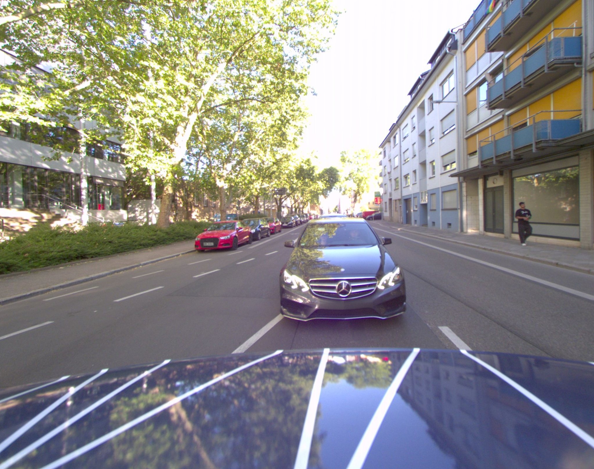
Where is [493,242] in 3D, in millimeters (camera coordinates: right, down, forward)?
(9525, 390, 11832)

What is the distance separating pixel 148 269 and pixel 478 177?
1685 cm

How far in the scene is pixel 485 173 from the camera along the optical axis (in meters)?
13.4

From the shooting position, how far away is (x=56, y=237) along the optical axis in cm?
1099

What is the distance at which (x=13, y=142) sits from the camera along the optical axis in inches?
791

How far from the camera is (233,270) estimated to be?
8.75 meters

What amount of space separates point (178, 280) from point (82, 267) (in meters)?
4.70

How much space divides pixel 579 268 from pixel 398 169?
91.2 feet

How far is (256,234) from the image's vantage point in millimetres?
17446

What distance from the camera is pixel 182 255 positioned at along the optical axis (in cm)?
1263

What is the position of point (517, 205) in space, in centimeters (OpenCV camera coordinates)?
(1057, -138, 1147)

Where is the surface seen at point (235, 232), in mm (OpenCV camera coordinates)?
(-2881, -147, 13474)

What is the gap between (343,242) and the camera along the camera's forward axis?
6.77 m

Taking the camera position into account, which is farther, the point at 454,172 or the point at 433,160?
the point at 433,160

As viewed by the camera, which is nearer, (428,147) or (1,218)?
(1,218)

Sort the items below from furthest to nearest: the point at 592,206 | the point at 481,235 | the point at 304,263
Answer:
the point at 481,235
the point at 592,206
the point at 304,263

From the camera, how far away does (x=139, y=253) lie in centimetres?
1299

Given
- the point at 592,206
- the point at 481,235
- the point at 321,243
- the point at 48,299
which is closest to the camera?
the point at 321,243

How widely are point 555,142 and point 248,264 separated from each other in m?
11.4

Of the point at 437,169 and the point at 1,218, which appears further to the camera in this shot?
the point at 437,169

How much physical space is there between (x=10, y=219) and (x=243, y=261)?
45.1 ft

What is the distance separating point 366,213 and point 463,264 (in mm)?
51013

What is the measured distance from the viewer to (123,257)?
12.0m
